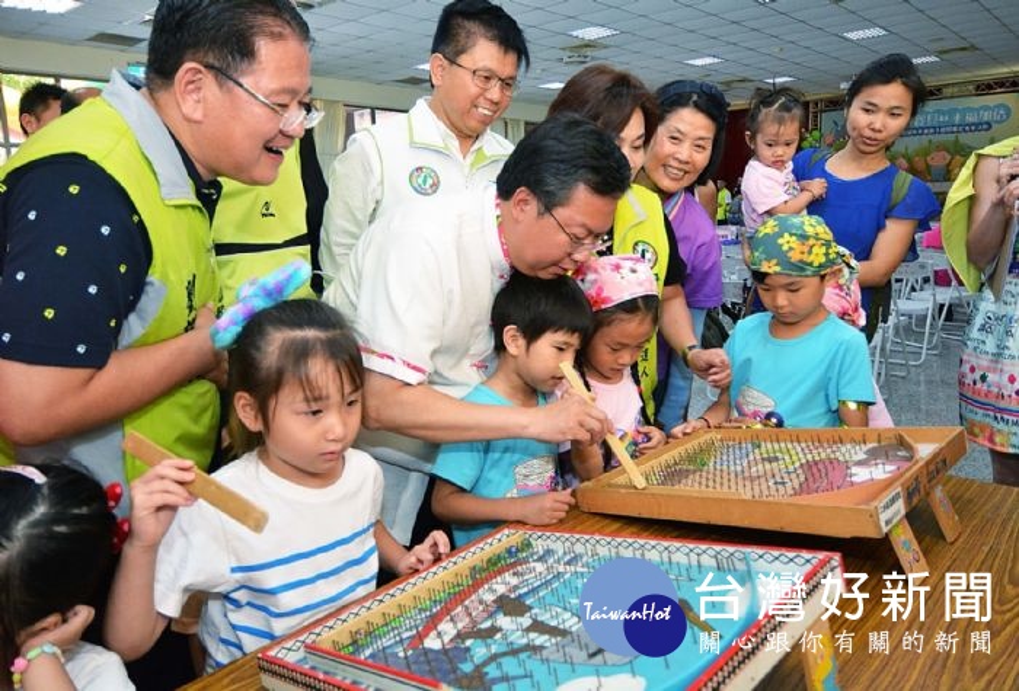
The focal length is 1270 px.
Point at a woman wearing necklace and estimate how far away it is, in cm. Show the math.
Location: (680, 205)
Edges: (680, 421), (689, 80)
Span in the image = √((689 − 680)² + (421 − 80)²) = 341 px
Physical span ≈ 85.0 cm
Distance from the camera = focal length × physical span / span in the image = 1270 × 85.0 / 341 = 316.6 cm
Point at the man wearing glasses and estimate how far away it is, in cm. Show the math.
Location: (454, 297)
Edges: (385, 521), (574, 117)
Span in the image = √((574 − 385)² + (521 − 117)²) = 446 px
Physical span ≈ 81.3 cm
Distance from the camera = focal length × physical span / span in the image = 1270 × 81.3 / 446 = 231.5 cm
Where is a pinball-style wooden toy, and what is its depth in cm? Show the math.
Location: (795, 483)
Edges: (577, 492), (941, 480)
Span in the image = √((941 − 577)² + (492 − 480)²) = 364 px
Physical span ≈ 63.4 cm
Distance from the camera = focal length × physical span / span in the image = 1270 × 63.4 / 364 = 221.2 cm
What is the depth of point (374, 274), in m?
2.305
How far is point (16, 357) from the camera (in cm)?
184.5
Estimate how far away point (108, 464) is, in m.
2.058
